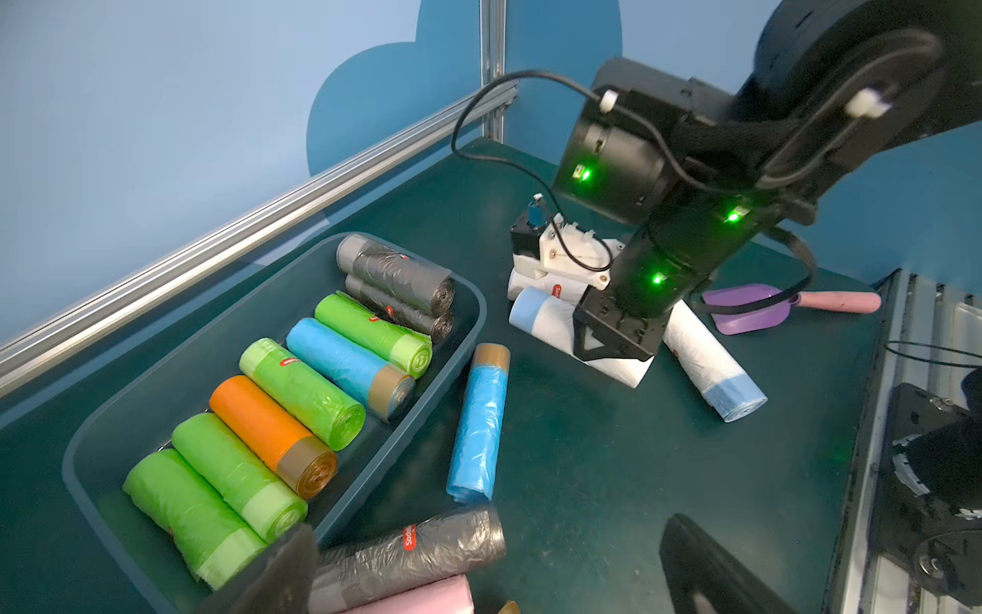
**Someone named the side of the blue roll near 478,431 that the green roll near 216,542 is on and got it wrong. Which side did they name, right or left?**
Right.

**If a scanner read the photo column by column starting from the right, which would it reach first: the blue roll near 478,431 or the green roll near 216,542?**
The blue roll.

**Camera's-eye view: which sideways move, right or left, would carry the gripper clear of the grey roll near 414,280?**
Right.

